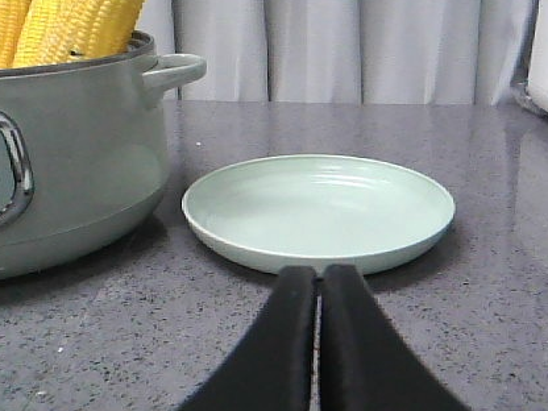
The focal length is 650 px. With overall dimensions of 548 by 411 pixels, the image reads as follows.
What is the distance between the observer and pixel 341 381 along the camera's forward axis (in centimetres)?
8.5

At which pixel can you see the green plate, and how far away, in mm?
(319,208), 505 mm

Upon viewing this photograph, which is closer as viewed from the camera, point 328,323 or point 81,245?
point 328,323

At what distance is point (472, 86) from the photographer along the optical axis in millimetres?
855

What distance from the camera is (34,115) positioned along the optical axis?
1.218 feet

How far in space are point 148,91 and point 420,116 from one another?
455 millimetres

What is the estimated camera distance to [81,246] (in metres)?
0.413

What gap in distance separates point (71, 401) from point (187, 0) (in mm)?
634

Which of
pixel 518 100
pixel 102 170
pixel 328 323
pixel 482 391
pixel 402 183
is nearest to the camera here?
pixel 328 323

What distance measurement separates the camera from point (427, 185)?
49.9 centimetres

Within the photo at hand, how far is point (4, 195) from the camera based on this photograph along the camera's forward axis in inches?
14.49

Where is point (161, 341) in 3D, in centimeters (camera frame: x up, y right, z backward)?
(-7.2, -5.9, -36.0)

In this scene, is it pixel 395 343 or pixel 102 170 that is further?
pixel 102 170

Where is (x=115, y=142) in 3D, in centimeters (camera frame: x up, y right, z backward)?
(3.9, -9.8, -41.3)

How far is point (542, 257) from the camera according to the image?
44.4 centimetres

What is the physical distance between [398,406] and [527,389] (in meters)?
0.274

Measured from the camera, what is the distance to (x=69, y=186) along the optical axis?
1.283 ft
